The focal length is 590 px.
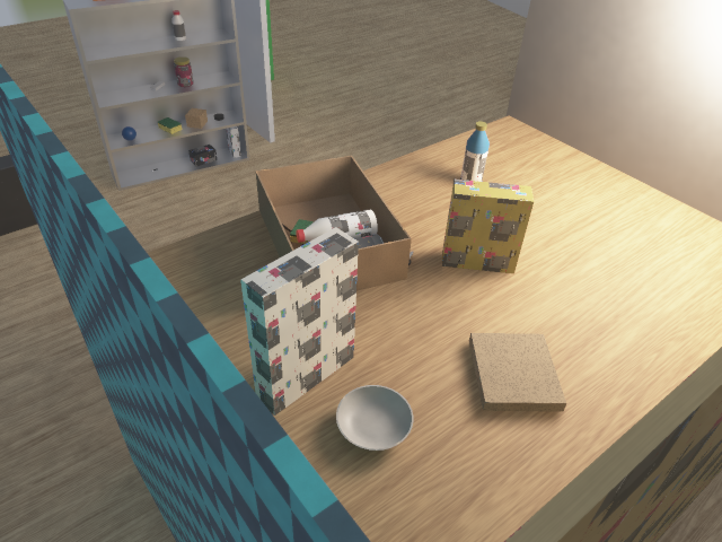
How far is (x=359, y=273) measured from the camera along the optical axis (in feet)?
4.295

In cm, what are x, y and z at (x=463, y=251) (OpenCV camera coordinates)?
(24.0, -4.6, 138.0)

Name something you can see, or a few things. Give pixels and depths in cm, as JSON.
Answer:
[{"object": "box", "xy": [301, 317], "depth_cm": 98.4}, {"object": "bottle", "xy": [344, 223], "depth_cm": 136.0}]

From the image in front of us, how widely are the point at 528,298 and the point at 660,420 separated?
0.926m

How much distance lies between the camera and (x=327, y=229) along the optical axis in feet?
4.416

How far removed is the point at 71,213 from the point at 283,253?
2.144ft

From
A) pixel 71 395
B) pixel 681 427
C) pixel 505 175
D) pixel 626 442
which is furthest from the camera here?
pixel 71 395

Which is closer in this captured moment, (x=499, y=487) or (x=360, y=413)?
(x=499, y=487)

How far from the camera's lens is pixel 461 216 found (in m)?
1.317

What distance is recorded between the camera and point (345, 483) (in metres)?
0.983

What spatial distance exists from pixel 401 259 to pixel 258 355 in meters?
0.454

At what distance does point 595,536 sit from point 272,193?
1.214 metres

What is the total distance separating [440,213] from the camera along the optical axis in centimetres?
158.3

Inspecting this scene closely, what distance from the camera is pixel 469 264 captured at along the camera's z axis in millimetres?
1404

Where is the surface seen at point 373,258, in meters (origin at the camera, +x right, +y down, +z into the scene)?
(0.029, -0.029, 1.295)

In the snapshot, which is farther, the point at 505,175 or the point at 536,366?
the point at 505,175

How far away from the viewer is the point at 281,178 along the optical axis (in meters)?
1.526

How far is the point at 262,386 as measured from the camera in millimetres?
1057
